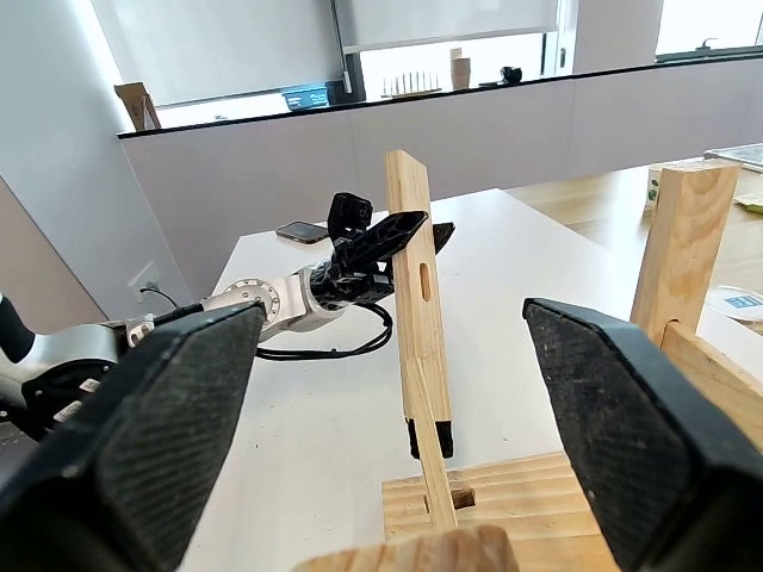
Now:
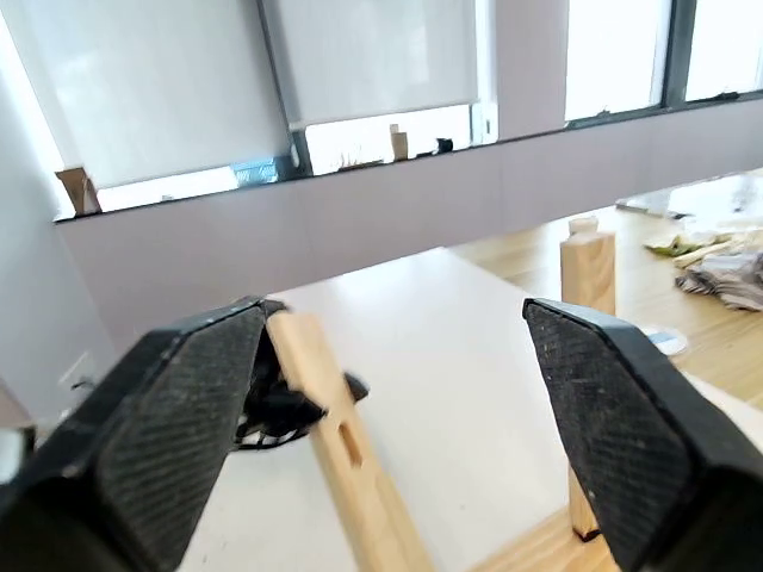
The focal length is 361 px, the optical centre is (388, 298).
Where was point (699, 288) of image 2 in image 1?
out of view
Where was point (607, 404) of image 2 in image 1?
on the gripper
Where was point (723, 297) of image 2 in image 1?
out of view
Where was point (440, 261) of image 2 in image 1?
[494, 203]
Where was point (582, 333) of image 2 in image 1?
on the gripper
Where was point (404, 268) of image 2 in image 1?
[455, 208]
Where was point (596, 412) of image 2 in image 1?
on the gripper
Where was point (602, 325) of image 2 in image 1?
on the gripper
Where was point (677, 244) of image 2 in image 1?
out of view
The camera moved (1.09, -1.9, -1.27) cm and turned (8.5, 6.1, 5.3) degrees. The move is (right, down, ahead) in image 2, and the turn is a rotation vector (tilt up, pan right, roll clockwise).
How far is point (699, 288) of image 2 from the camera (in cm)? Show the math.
Match in image 1: out of view, so can't triangulate
Depth by eye ≈ 62.7 cm
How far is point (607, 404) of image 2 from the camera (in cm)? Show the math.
Match in image 1: it moves with the camera, so can't triangulate
Depth by eye ≈ 6.6 cm
